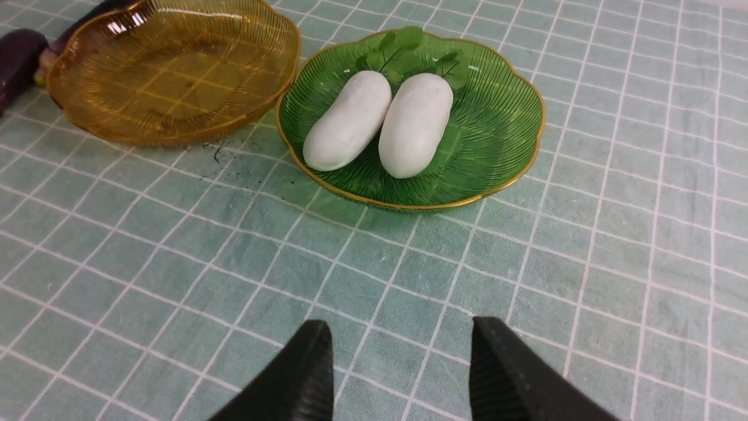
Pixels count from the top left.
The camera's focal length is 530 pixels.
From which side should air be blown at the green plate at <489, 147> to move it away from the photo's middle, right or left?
left
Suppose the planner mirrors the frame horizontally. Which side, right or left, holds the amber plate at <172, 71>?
right
